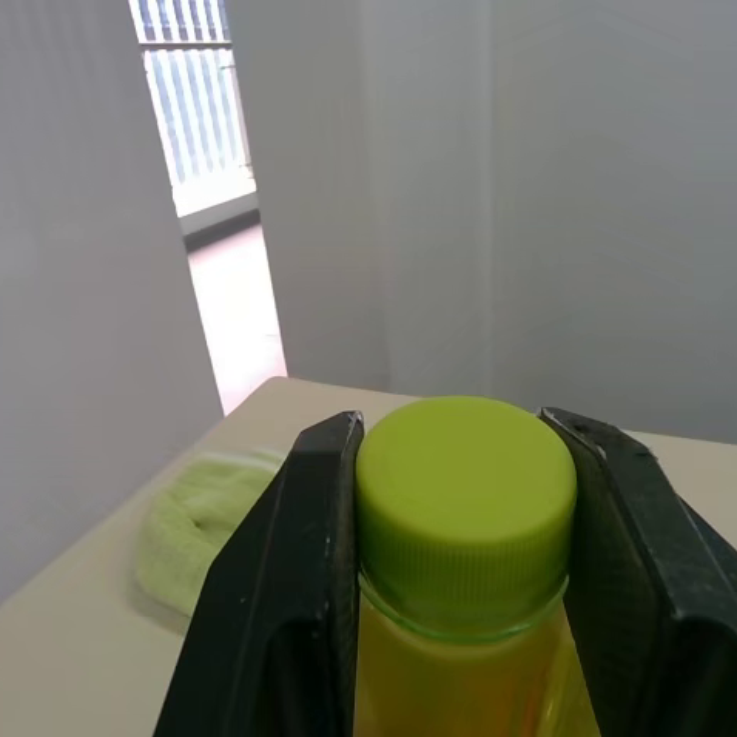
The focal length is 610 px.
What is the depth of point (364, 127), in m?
0.735
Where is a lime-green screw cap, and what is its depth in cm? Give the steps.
Position in the image: (464, 478)
Opposite edges: (466, 397), (466, 632)
Span in the image = 632 - 397 = 235 px
Real span ≈ 3.3 cm
Depth = focal length * real span / span in the image = 610 * 3.3 / 235 = 8.6 cm
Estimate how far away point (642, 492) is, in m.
0.070
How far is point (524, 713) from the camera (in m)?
0.087
